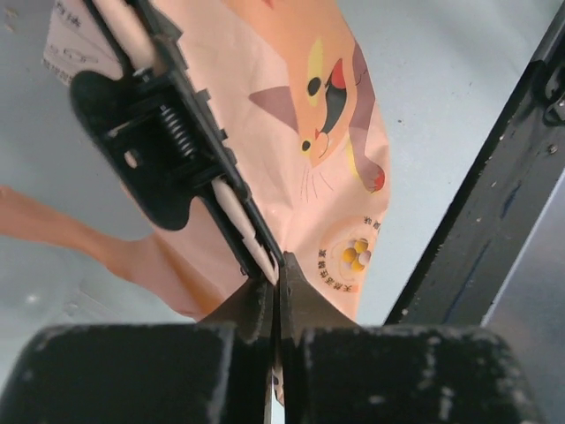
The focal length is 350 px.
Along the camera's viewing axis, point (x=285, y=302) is 9 cm out.
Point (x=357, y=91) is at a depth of 17 cm.
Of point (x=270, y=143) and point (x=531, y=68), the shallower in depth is point (x=270, y=143).
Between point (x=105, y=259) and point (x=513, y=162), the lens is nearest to point (x=105, y=259).
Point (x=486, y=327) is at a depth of 41 cm.
